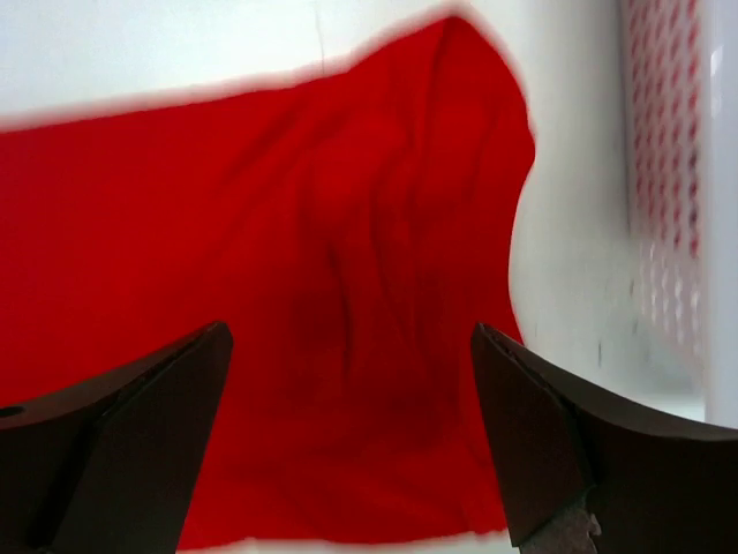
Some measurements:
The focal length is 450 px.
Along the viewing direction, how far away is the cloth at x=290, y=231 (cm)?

Roughly 22.7 centimeters.

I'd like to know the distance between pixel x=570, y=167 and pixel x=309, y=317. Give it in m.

I'd say 0.156 meters.

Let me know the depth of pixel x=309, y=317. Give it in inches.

9.3 inches.

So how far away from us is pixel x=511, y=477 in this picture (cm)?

Close to 11.0 centimeters.

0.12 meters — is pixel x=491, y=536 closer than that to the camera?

nope

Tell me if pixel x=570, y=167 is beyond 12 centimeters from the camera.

yep

